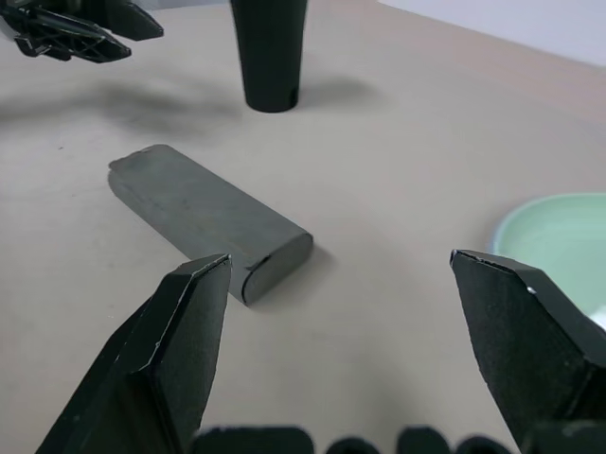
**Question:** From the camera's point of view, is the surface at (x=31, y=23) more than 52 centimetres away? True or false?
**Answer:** false

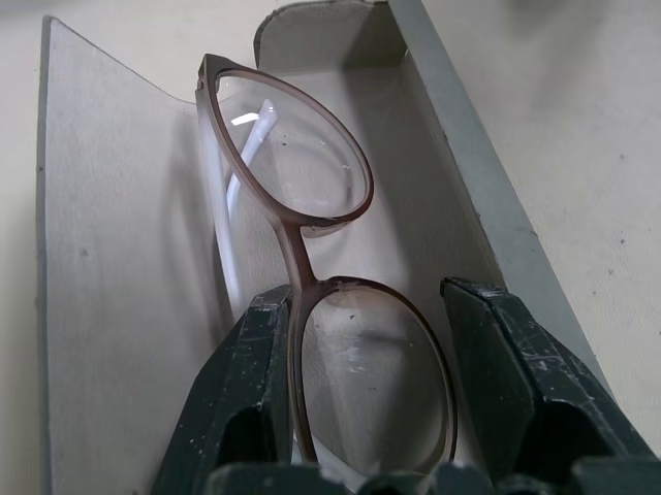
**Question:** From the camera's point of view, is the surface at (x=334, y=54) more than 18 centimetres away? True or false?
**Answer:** false

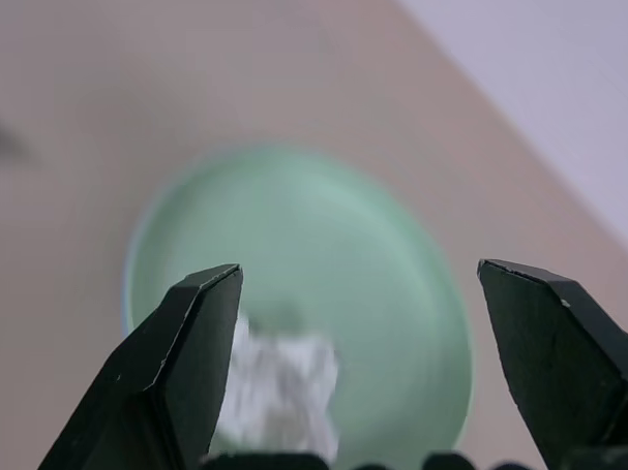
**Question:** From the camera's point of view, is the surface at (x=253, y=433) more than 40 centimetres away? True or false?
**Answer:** false

